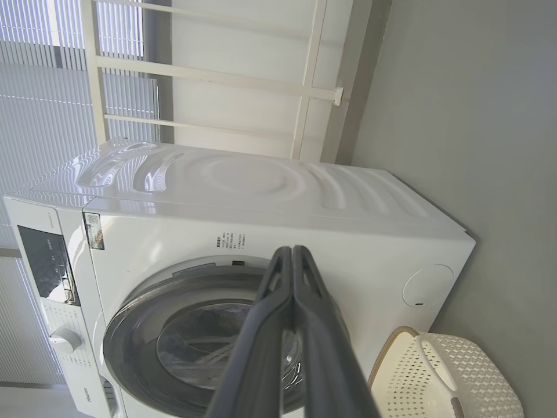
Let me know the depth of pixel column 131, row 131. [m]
1.160

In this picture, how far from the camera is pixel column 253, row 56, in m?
1.074

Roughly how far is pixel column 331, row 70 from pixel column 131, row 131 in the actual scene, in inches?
33.3

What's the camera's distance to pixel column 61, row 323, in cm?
51.2

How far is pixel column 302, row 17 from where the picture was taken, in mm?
1031

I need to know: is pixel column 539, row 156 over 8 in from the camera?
yes

